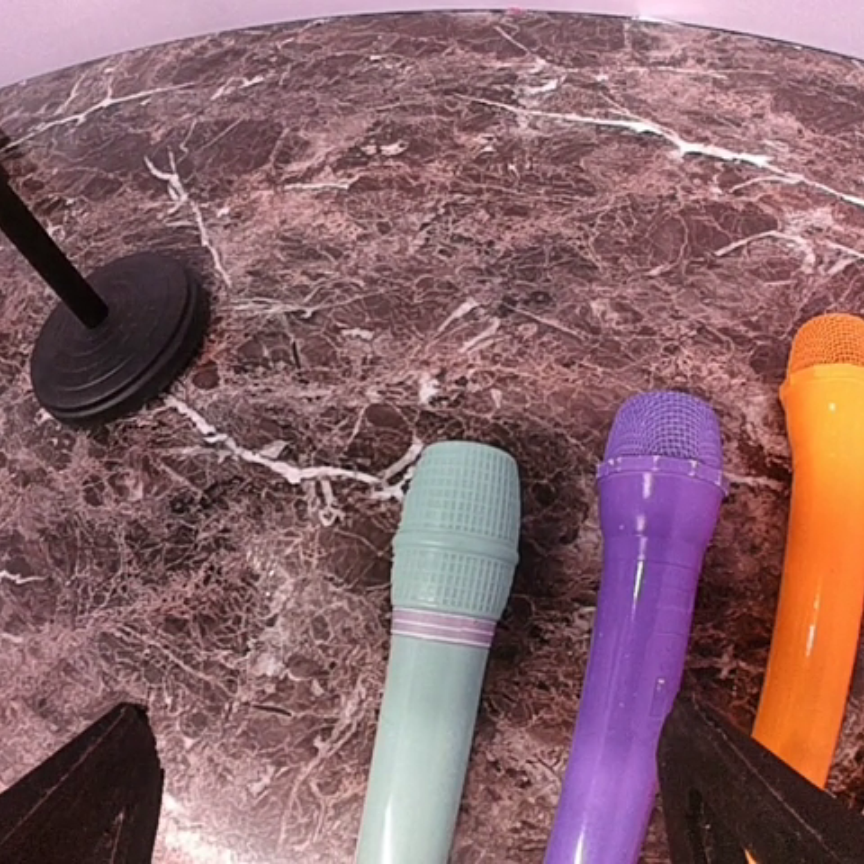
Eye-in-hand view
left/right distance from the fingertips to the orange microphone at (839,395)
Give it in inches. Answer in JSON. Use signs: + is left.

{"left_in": -6.2}

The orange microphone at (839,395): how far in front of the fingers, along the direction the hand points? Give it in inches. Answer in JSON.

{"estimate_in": 4.5}

